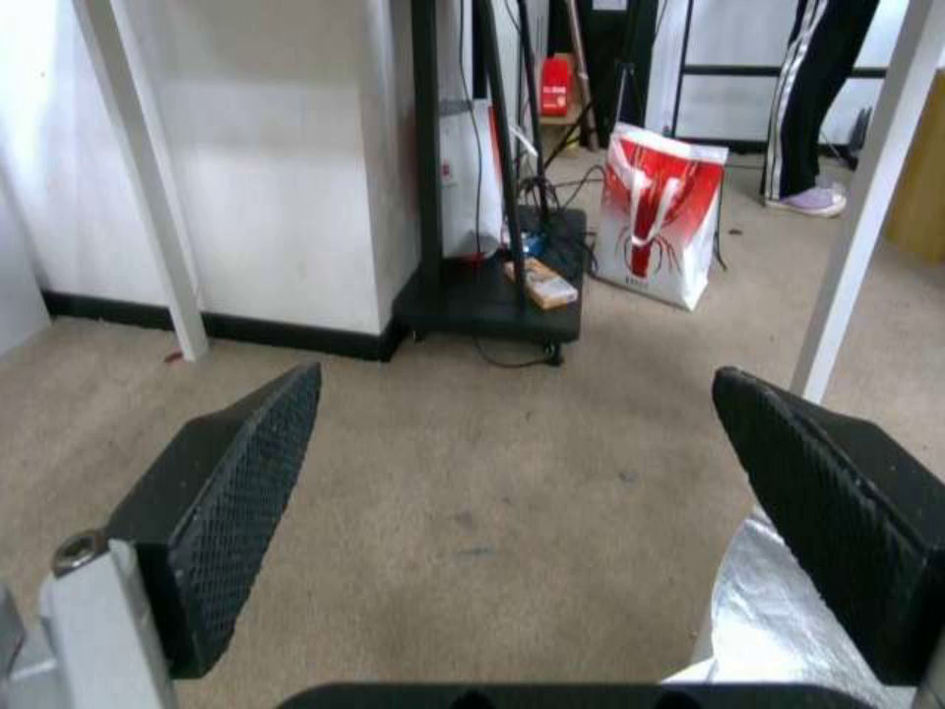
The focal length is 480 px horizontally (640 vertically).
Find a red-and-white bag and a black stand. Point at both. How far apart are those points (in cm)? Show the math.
Red-and-white bag: at (664, 180), depth ≈ 116.6 cm
Black stand: at (451, 296), depth ≈ 111.5 cm
Difference in the image plane ≈ 56.3 cm
Depth difference = 116.6 - 111.5 = 5.1 cm
Straight-line distance = √(difference in the image plane² + depth difference²) = √(56.3² + 5.1²) = 56.5 cm
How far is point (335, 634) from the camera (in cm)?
59.7
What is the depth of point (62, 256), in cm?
117.6
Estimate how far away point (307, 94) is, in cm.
88.1
